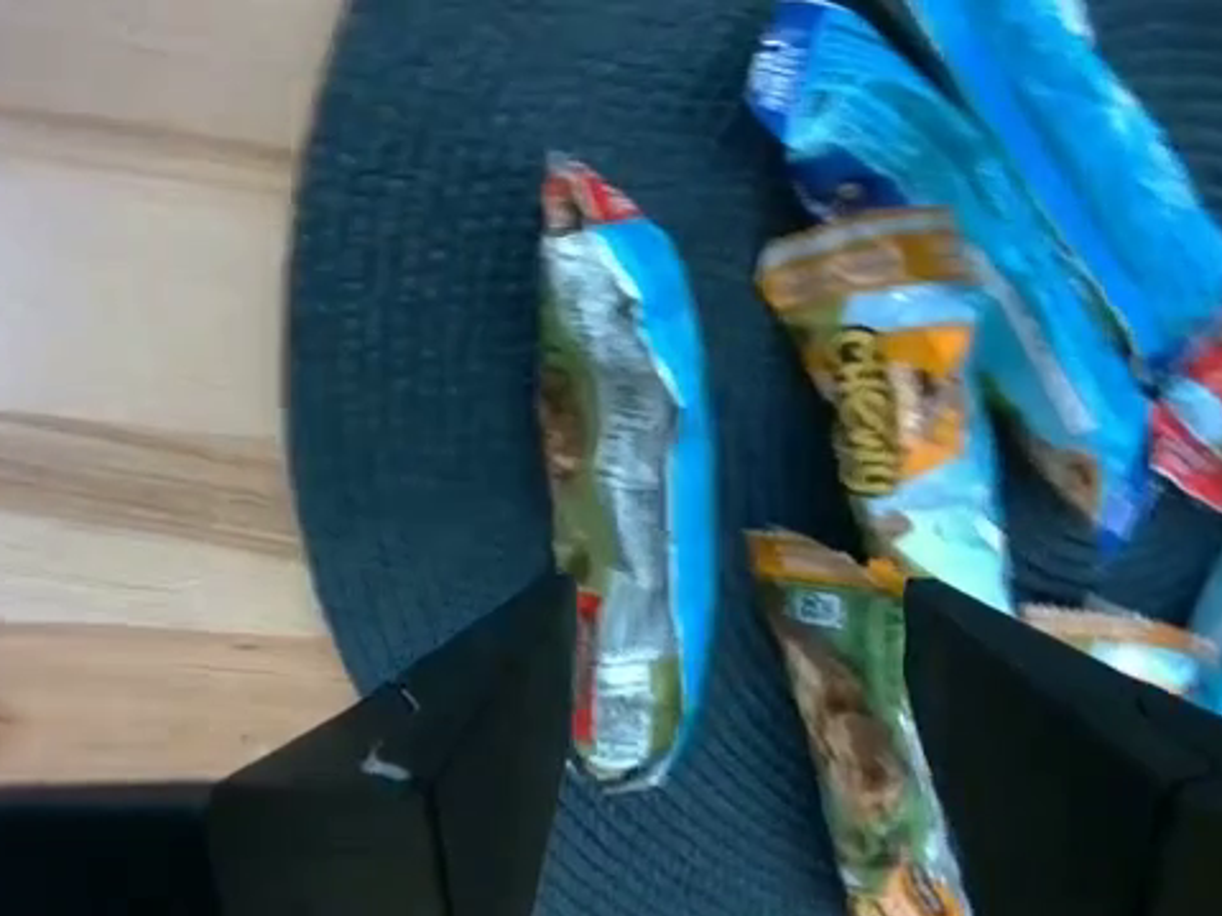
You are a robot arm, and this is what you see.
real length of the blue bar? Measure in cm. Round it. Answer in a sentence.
The estimate for the length of the blue bar is 12 centimetres.

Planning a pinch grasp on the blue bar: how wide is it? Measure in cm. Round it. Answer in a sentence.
The blue bar is approximately 3 centimetres in width.

